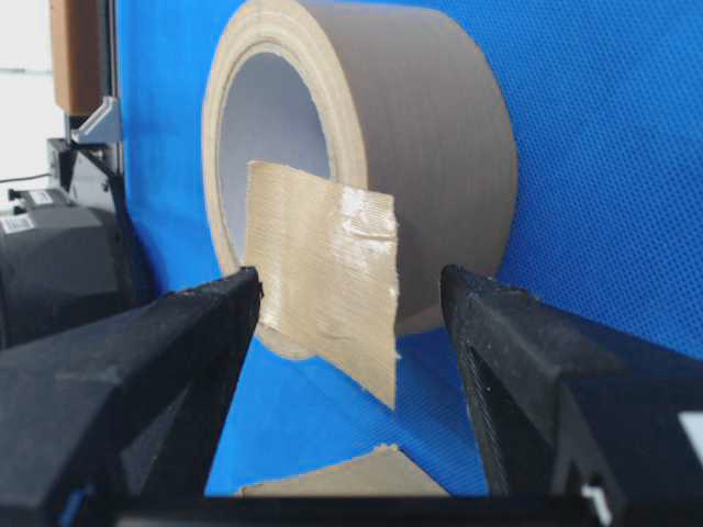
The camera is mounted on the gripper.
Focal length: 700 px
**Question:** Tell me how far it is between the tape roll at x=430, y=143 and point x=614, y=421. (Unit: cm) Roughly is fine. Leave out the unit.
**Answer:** 9

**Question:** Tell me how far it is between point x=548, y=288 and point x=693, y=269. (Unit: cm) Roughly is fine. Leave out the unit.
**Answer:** 4

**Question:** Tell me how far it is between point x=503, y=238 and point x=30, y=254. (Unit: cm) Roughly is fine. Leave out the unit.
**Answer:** 33

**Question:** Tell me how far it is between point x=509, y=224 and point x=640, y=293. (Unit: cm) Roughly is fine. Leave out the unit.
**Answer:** 4

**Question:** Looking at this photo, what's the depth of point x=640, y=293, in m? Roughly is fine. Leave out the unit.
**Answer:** 0.14

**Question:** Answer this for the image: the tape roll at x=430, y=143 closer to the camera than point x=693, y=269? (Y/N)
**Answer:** N.

